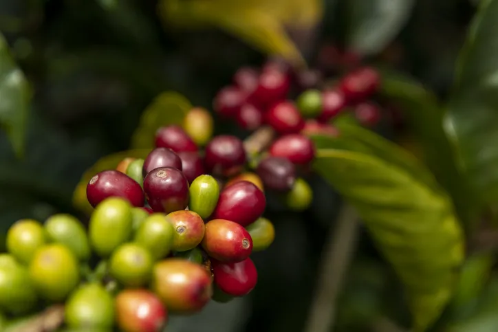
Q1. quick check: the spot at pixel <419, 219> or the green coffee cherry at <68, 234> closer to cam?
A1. green coffee cherry at <68, 234>

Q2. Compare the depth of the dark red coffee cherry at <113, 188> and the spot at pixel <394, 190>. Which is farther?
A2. spot at pixel <394, 190>

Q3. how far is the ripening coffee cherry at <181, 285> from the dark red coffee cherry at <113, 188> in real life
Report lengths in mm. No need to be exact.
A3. 35

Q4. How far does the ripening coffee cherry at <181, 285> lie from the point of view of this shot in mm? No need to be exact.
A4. 172

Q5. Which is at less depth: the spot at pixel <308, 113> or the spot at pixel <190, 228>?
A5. spot at pixel <190, 228>

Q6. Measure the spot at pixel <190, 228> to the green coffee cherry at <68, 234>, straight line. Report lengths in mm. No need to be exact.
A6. 29

